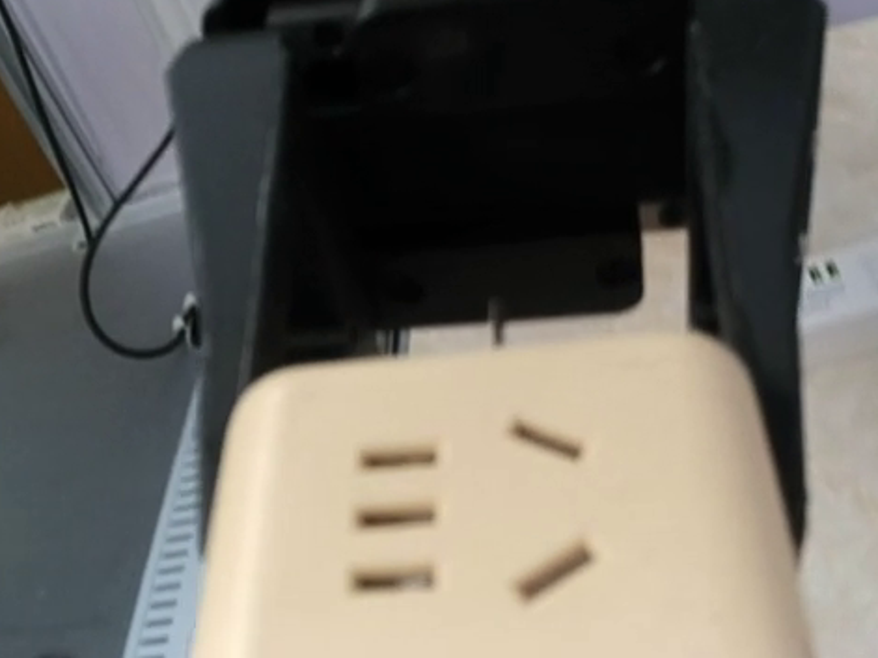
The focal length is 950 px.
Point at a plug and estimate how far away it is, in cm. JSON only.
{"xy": [569, 500], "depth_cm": 8.0}
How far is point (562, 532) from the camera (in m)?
0.08
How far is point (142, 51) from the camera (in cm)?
76.5
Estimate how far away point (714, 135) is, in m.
0.12
